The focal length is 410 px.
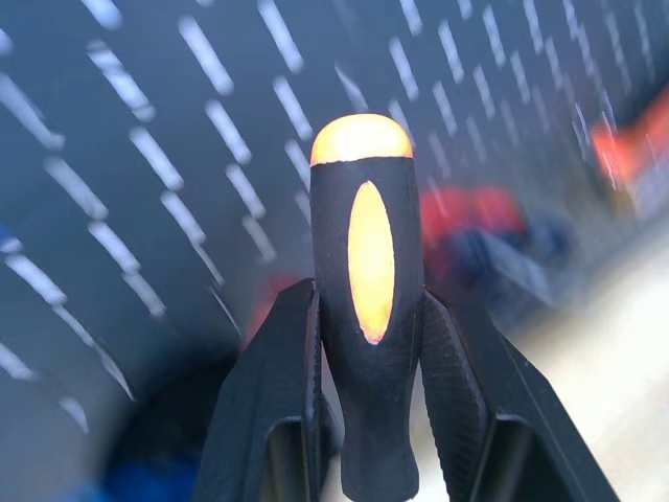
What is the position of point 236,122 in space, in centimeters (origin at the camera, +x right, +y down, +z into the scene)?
(-3.1, -4.1, 13.0)

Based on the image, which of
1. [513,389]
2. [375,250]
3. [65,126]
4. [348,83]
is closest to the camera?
[513,389]

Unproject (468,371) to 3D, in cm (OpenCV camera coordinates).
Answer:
(2.1, 1.9, 6.5)

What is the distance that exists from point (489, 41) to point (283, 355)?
15.7cm

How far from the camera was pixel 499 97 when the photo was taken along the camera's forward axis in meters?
0.187

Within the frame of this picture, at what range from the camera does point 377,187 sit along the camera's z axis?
83mm

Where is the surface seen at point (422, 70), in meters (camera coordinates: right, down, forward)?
(0.033, -0.070, 0.156)

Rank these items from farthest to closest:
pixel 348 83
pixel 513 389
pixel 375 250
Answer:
1. pixel 348 83
2. pixel 375 250
3. pixel 513 389

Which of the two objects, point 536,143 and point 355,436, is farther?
point 536,143

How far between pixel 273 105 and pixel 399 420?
0.101 metres

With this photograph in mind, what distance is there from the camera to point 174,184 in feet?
0.430

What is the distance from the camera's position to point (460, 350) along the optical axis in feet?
0.225

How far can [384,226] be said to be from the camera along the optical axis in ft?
0.271

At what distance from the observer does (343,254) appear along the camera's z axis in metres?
0.084

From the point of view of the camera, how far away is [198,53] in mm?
113

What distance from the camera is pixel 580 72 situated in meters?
0.206

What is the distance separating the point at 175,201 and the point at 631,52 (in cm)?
23.9

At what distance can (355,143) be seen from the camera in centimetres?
8.3

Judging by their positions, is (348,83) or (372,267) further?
(348,83)

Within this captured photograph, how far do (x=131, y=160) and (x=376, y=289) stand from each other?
0.085m

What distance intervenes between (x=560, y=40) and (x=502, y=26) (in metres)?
0.043

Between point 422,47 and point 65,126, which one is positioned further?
point 422,47

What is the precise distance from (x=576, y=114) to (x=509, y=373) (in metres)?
0.211
